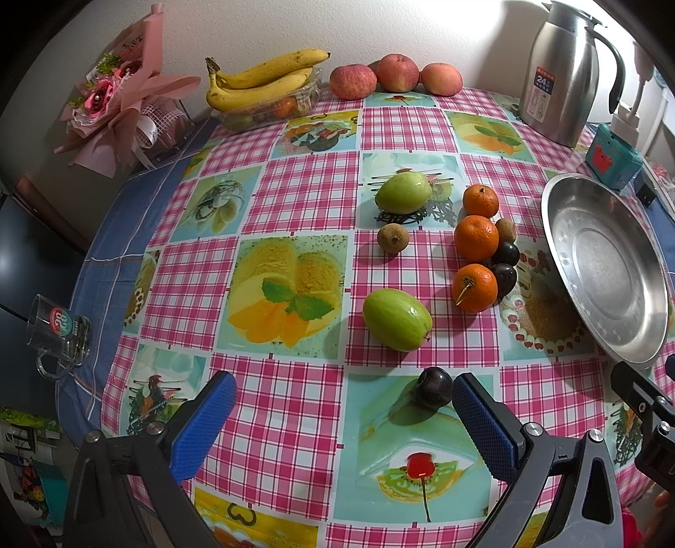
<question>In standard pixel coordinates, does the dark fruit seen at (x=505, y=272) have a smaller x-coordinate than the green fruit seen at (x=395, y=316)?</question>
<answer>no</answer>
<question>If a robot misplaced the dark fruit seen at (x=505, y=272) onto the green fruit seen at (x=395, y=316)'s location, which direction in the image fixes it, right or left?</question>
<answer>right</answer>
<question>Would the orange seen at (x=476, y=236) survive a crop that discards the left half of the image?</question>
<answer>yes</answer>
